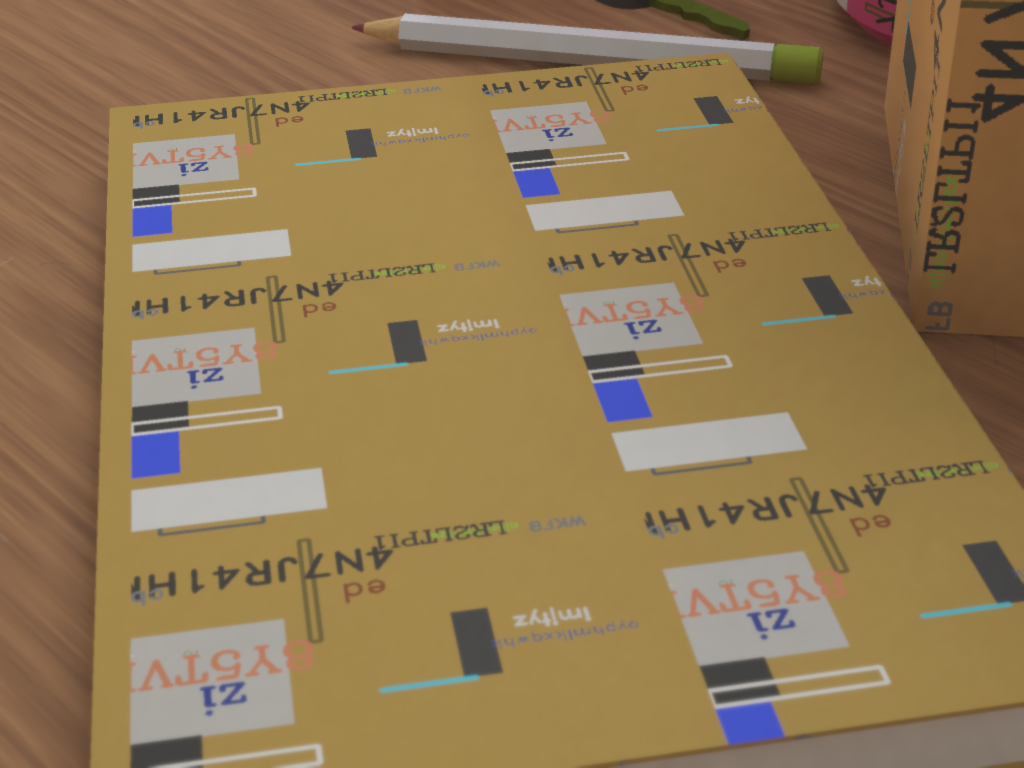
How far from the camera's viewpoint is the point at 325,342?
0.981 ft

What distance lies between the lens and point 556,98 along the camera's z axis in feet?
1.234

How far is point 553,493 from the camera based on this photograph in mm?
264

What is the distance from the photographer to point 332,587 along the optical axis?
9.74 inches

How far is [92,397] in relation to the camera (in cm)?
31.3

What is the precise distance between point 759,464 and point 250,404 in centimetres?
8.4

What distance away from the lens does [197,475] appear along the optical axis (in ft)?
0.883

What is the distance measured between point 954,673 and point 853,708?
1.6cm

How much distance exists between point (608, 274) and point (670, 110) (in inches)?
2.70

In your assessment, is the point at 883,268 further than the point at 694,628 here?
Yes

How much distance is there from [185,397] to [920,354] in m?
0.124

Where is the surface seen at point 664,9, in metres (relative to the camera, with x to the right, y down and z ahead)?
(0.040, -0.098, 0.450)

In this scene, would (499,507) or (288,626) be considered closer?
(288,626)

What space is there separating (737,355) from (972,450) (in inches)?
1.72

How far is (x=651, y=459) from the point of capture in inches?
10.66

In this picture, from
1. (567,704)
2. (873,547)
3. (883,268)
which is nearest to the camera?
(567,704)

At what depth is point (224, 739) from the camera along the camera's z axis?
0.224 metres

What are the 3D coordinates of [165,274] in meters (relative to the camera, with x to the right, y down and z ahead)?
(-0.064, -0.020, 0.318)

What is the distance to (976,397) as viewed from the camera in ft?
1.013

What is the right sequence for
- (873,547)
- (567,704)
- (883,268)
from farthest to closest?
(883,268), (873,547), (567,704)

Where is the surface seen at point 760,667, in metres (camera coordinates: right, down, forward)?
(0.034, 0.038, 0.233)

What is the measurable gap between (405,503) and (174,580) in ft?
0.120

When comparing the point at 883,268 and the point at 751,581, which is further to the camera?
the point at 883,268
